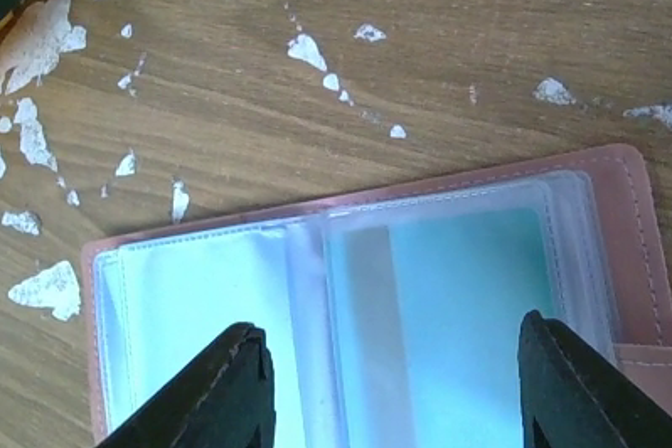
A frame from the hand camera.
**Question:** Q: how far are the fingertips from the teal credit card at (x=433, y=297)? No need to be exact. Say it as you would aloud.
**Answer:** Four centimetres

